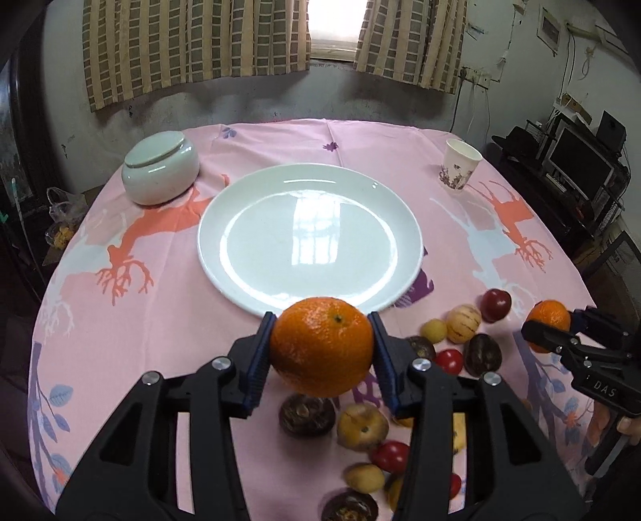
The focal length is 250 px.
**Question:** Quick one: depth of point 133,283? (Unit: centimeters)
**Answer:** Estimated at 23 centimeters.

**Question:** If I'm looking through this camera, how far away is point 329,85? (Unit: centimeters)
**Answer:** Point 329,85 sits about 82 centimeters away.

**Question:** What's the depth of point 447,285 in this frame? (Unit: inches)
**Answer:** 10 inches or so.

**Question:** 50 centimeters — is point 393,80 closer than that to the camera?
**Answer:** nope

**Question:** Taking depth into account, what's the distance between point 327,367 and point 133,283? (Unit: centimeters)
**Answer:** Best guess: 26 centimeters.

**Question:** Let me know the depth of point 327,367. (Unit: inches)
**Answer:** About 3 inches from the camera.

